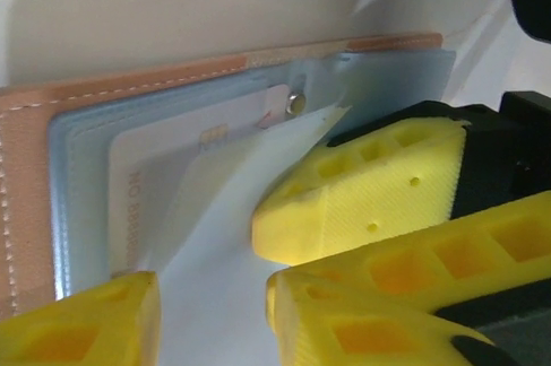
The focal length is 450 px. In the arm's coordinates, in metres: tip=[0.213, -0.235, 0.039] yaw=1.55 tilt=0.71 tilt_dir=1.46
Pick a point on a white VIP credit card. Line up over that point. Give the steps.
White VIP credit card: at (149, 156)
Spot straight below the gripper: (162, 242)
Gap right in the picture ≈ -0.002 m
Gap up in the picture ≈ 0.026 m
Picture right, in the arm's axes = (cos(yaw), sin(yaw)) = (cos(1.55), sin(1.55)) = (0.021, 1.000)
Picture up, in the arm's axes = (-sin(yaw), cos(yaw)) = (-1.000, 0.021)
Move = gap right × picture right + gap up × picture up = -0.002 × (0.021, 1.000) + 0.026 × (-1.000, 0.021) = (-0.026, -0.001) m
Goal = tip + move = (0.213, -0.235) + (-0.026, -0.001) = (0.187, -0.236) m
Distance to move = √((-0.026)² + (-0.001)²) = 0.026 m
Lined up before moving (within 0.02 m)? 0.026 ≥ 0.02, so no
